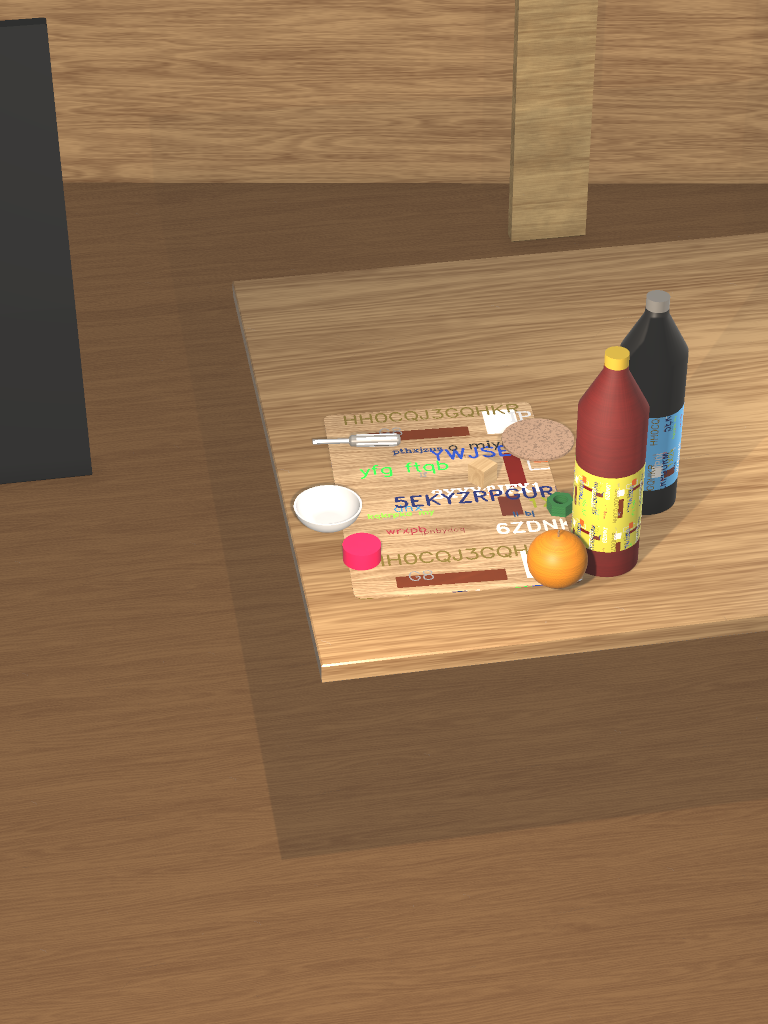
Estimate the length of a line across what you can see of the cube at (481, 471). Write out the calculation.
True span ≈ 4.5 cm
Endpoints: (468, 464), (496, 479)
Apparent span = √((496 - 468)² + (479 - 464)²) = 32 px
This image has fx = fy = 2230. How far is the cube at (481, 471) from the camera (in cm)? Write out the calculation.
Depth = focal length × true span / apparent span = 2230 × 4.5 / 32 = 313.6 cm
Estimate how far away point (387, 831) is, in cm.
377.5
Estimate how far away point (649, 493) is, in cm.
295.0
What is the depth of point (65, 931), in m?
3.60
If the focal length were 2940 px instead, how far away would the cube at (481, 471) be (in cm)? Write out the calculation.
Depth = focal length × true span / apparent span = 2940 × 4.5 / 32 = 413.4 cm
